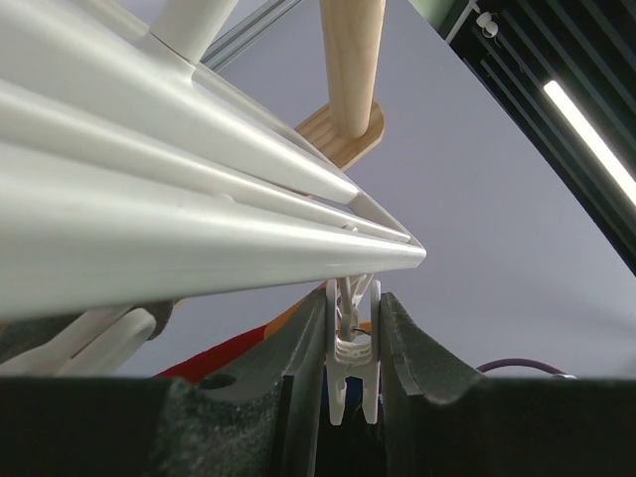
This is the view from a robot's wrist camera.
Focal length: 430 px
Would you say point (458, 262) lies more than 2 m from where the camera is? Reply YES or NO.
NO
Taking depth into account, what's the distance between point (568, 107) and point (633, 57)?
about 0.56 m
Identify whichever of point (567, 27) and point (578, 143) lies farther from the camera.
point (578, 143)
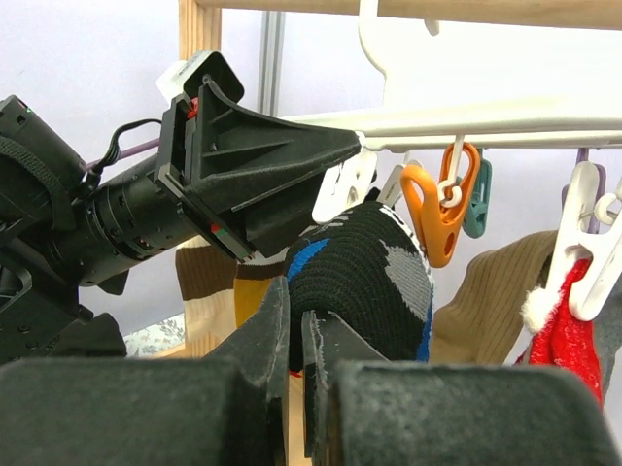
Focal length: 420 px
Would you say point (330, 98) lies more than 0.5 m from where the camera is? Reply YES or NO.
YES
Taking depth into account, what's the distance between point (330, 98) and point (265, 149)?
about 0.60 m
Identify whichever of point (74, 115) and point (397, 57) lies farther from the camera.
point (74, 115)
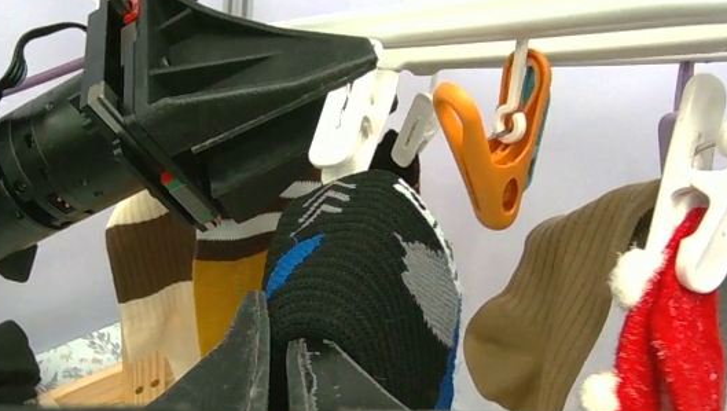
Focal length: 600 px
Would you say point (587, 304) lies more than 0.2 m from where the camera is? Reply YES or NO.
YES
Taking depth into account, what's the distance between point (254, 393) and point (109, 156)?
about 0.18 m
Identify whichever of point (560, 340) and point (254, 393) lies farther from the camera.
point (560, 340)
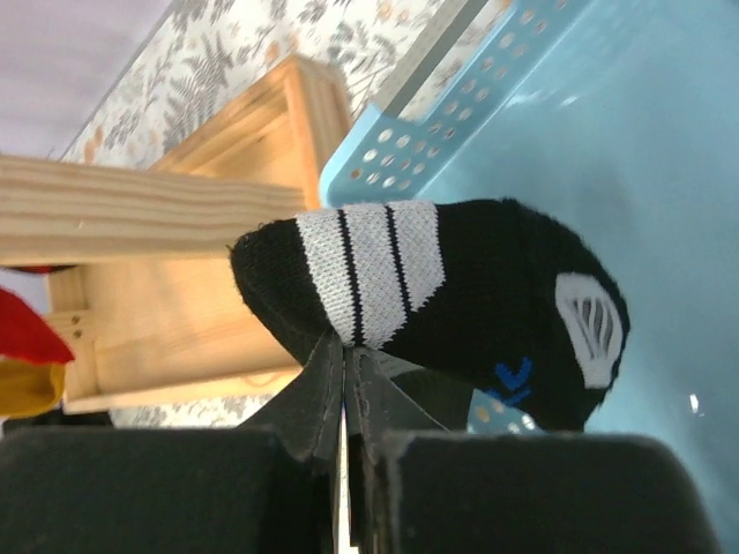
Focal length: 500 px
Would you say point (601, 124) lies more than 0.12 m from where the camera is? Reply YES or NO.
YES
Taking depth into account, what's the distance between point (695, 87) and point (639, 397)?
about 0.16 m
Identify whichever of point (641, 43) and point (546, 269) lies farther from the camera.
point (641, 43)
